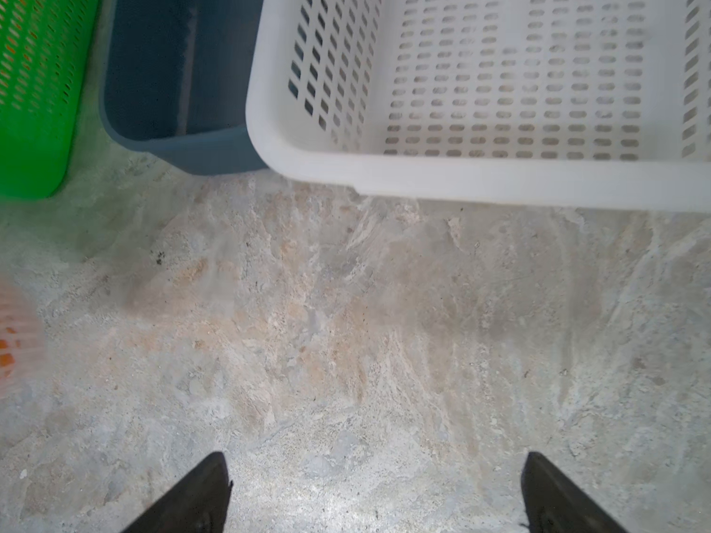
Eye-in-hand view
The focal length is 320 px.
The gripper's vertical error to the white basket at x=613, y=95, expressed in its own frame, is 98 millimeters up.
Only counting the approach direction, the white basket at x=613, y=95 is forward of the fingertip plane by 185 millimeters.
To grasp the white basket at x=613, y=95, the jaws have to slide right.
